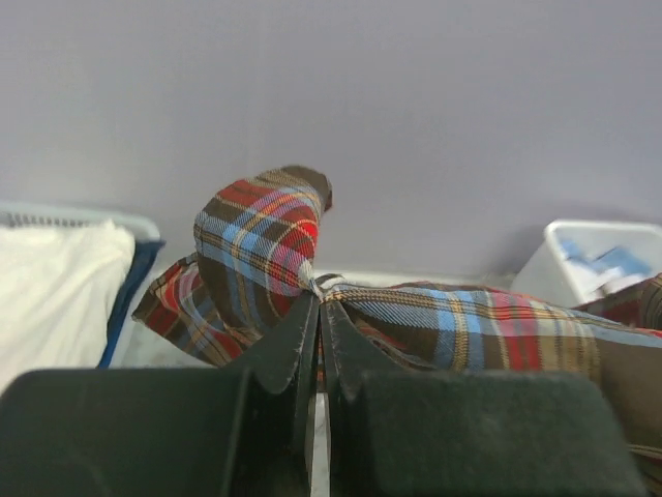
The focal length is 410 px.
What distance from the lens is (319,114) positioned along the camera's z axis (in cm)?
49.3

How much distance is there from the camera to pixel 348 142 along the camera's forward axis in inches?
20.87

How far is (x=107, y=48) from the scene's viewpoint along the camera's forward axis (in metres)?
0.409

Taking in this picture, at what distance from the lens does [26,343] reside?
1.484 ft

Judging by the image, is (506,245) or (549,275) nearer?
(549,275)

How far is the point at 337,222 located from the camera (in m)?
0.655

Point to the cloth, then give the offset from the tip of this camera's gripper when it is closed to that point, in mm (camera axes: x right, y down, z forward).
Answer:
(467, 321), offset (58, 9, 9)

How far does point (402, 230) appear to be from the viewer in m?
0.686

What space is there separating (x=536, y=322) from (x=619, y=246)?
0.749 m

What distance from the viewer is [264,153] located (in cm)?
53.3

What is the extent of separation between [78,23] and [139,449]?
0.483 m

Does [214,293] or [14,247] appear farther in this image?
[14,247]

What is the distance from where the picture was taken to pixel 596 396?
0.033 metres

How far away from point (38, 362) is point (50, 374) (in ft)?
1.643

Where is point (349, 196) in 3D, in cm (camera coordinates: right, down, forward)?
(3.9, -8.4, 61.0)

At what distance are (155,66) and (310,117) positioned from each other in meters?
0.180

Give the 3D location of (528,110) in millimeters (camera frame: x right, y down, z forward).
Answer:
(261, -180, 511)

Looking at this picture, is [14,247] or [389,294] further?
[14,247]
